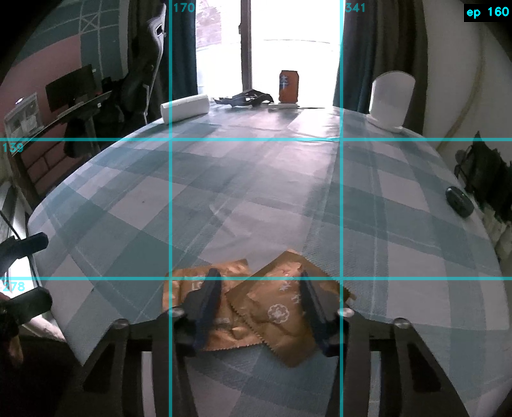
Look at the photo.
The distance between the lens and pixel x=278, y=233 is sixteen centimetres.
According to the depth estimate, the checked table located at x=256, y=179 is twenty-two centimetres from the camera.
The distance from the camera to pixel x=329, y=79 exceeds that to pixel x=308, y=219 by ninety-four centimetres.
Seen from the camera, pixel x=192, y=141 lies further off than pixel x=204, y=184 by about ten centimetres.
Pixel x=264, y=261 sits fourteen centimetres from the camera.
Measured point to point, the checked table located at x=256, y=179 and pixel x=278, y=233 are eight centimetres apart.
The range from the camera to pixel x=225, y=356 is nine centimetres.
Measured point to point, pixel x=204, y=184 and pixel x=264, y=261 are twelve centimetres apart.
